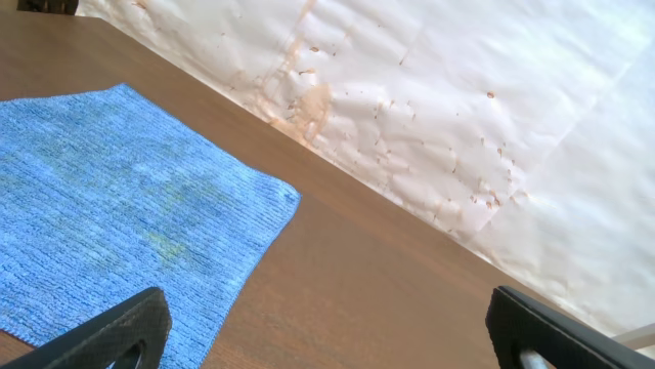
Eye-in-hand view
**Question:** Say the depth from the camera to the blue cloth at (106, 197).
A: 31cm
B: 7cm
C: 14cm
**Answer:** A

